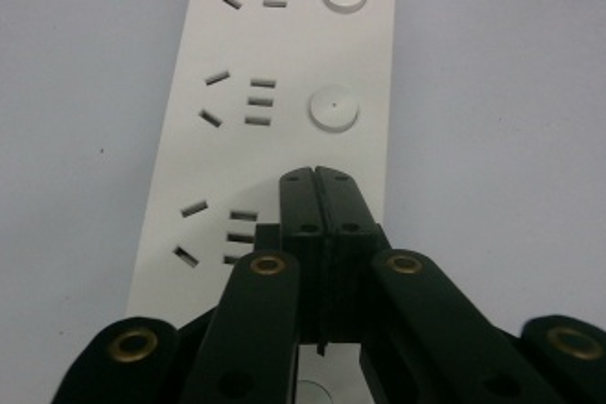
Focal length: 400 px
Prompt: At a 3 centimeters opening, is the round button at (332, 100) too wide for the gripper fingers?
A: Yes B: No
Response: B

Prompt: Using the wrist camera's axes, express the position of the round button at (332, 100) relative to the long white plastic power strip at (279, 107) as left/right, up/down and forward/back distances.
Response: 1.6 centimeters to the right, then 0.2 centimeters up, then 0.1 centimeters back

